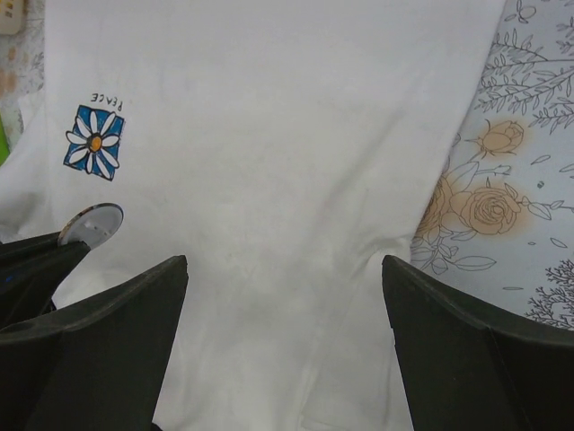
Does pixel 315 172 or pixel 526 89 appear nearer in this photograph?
pixel 526 89

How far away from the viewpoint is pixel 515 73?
0.606 feet

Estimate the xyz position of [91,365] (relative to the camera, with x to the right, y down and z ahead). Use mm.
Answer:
(-43, 33, 77)

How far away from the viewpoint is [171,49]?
0.32 meters

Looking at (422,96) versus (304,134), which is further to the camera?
(304,134)

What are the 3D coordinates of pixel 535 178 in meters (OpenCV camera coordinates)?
(0.129, -0.019, 0.181)

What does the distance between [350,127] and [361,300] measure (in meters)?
0.11

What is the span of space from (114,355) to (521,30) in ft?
0.76

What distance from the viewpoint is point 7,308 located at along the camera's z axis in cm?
18.5

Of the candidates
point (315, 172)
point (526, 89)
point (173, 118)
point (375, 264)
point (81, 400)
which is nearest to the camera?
point (81, 400)

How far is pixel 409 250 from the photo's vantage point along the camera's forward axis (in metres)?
0.20

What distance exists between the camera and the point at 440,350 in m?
0.09

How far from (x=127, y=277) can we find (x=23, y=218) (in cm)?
20.5

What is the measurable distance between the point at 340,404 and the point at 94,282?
0.29m

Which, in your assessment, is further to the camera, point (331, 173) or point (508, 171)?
point (331, 173)

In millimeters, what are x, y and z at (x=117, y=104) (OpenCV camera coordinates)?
(-173, -113, 359)

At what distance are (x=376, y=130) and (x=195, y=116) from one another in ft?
0.53

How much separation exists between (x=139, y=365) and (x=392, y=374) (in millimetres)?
171

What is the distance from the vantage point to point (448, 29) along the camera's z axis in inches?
7.87

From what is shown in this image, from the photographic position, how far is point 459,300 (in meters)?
0.09

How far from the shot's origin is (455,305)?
9.0 cm

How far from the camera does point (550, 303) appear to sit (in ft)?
0.59

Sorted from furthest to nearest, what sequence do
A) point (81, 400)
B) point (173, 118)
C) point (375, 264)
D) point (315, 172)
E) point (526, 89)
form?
point (173, 118) → point (315, 172) → point (375, 264) → point (526, 89) → point (81, 400)
